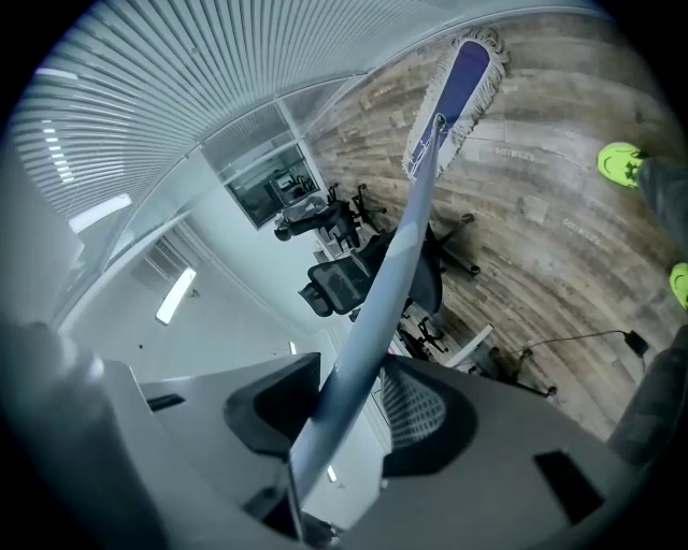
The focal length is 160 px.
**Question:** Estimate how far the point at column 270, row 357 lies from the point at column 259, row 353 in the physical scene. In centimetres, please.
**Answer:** 34.9cm

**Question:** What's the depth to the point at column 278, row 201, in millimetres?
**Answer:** 3656mm

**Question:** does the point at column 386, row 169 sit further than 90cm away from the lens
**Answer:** yep

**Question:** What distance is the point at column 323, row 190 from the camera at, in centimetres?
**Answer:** 376.2cm

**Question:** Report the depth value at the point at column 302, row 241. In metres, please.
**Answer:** 4.061m

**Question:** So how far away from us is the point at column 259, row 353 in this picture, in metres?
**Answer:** 3.639m

